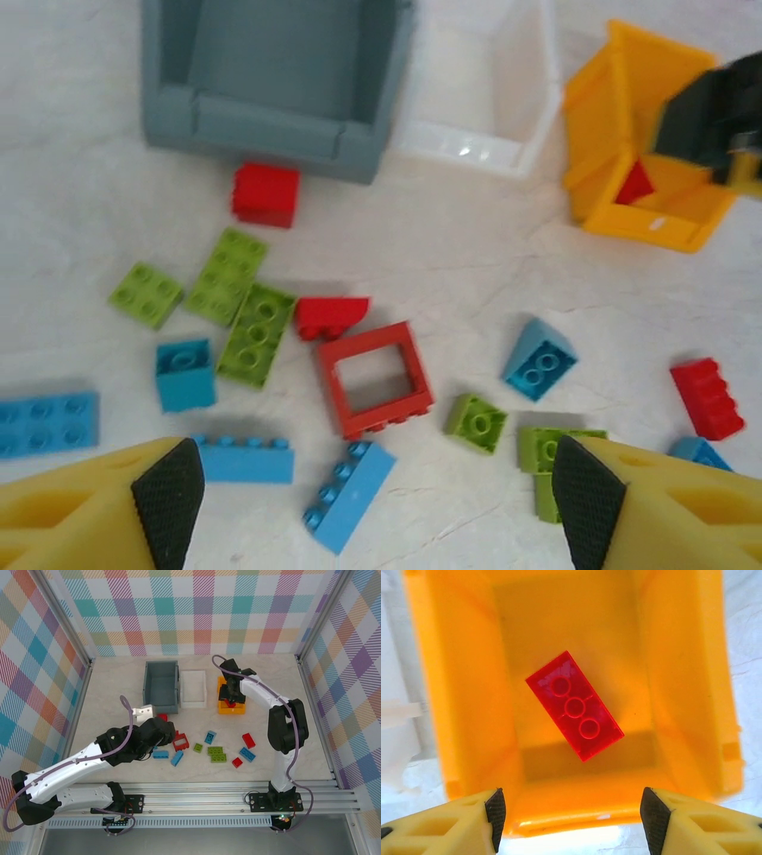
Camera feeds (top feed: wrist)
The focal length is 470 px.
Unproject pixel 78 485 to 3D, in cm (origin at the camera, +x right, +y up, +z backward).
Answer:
(-4.4, -3.0, -6.9)

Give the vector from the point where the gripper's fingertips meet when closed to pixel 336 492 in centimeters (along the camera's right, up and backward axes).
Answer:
(-2.3, -8.6, -18.2)

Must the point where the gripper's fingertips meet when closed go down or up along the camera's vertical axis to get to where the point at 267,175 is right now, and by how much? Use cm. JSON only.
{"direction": "up", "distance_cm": 11.1}

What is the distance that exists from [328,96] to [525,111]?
0.162 meters

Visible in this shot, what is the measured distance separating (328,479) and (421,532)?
72 millimetres

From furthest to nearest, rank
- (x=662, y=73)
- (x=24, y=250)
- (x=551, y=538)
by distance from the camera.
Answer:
(x=662, y=73) > (x=551, y=538) > (x=24, y=250)

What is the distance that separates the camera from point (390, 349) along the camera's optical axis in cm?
33.7

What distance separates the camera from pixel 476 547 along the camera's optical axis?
1.032 ft

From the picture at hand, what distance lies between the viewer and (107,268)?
0.981 feet

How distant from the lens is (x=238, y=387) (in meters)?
0.301

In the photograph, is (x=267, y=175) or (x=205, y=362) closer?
(x=205, y=362)

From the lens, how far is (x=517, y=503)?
0.332 meters

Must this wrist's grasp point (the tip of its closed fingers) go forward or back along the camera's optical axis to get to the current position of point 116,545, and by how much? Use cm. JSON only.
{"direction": "back", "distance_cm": 2.9}

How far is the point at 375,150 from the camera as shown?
31.3 centimetres

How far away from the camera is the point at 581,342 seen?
386mm

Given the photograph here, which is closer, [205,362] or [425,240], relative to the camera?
[205,362]

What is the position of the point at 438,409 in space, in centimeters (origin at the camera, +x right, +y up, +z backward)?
(4.6, -8.8, -33.5)

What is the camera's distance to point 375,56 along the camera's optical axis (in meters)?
0.325

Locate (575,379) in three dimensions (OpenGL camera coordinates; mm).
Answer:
(162, -75, -375)

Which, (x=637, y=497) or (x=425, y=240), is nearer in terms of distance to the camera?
(x=637, y=497)

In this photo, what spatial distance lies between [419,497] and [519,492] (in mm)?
77

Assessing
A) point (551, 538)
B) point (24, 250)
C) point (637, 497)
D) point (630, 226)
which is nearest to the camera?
point (637, 497)

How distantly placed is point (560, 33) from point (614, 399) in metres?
0.378

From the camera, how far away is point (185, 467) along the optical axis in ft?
0.280

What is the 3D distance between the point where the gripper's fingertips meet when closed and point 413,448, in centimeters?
24.3

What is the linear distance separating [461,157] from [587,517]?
31.7 centimetres

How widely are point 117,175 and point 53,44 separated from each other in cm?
11.2
